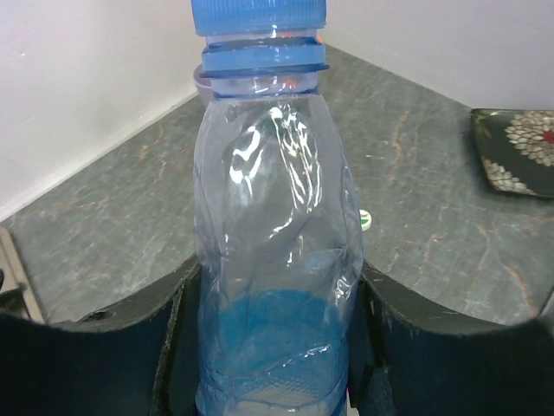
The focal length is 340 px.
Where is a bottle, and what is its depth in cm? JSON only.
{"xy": [278, 230], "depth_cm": 7.9}
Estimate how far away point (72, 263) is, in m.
0.513
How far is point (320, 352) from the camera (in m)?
0.085
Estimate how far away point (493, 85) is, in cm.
64.3
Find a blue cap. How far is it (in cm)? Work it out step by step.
Location: (216, 16)
Edges: (194, 18), (325, 18)
Size in pixels = 325 − 194 = 131 px
True size ≈ 2.9 cm
Depth = focal length × true size ÷ size in pixels = 340 × 2.9 ÷ 131 = 7.5 cm
